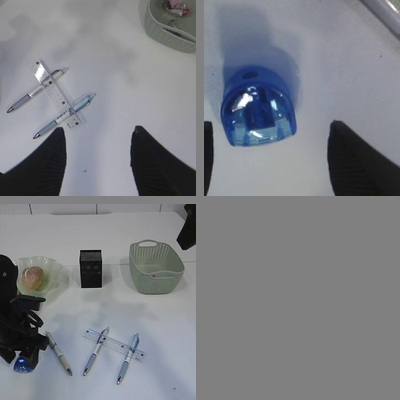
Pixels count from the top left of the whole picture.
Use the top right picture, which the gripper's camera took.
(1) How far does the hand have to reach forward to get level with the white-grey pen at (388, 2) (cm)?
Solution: 1.8
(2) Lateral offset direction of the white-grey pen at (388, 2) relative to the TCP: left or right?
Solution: right
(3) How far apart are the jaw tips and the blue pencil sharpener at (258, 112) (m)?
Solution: 0.015
